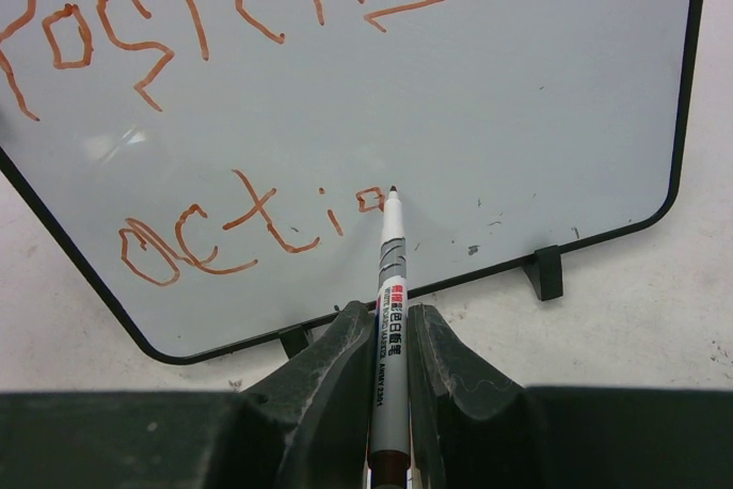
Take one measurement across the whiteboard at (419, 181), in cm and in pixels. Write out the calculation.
Actual span ~ 31.4 cm
Edge pixels: (15, 181), (676, 181)
Span in the image = 676 - 15 = 661 px
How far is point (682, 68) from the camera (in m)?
0.216
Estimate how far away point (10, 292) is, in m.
0.312
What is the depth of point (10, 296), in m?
0.310
